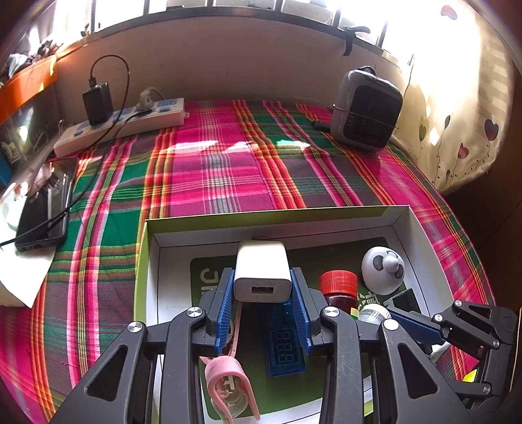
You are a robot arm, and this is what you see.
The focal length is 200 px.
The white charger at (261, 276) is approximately 1.2 inches in width.
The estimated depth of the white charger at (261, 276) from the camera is 4.3 inches.
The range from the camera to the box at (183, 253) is 5.7 inches.
